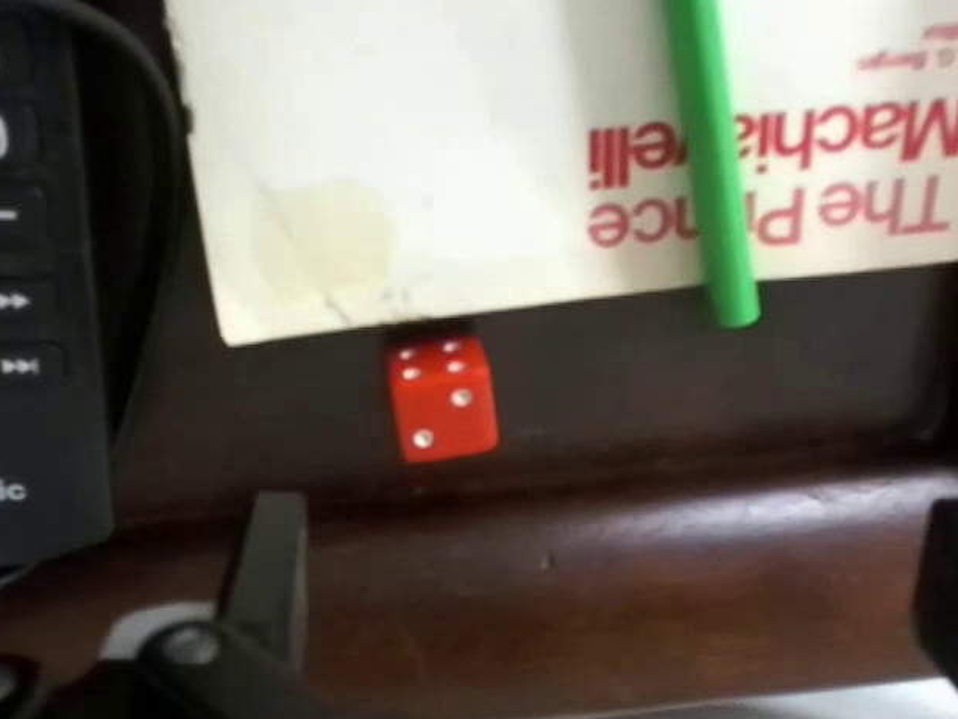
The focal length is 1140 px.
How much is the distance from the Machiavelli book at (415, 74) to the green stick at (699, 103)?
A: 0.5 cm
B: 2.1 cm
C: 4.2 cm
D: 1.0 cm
C
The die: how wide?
1.7 cm
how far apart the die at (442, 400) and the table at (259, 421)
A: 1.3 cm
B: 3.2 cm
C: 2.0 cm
B
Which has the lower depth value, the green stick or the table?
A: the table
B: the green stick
B
